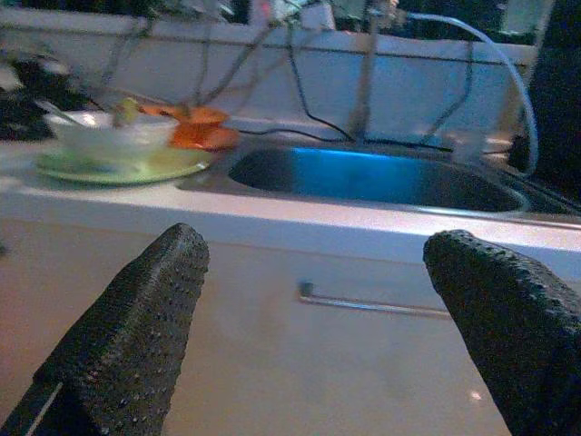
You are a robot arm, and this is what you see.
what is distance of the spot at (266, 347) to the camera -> 46.3 centimeters
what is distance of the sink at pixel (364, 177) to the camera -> 79.1 centimeters
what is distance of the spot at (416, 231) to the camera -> 38.3 centimeters
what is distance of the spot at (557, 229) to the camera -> 42.0 centimeters
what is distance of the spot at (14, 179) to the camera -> 45.4 centimeters
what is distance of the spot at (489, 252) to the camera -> 8.1 centimeters
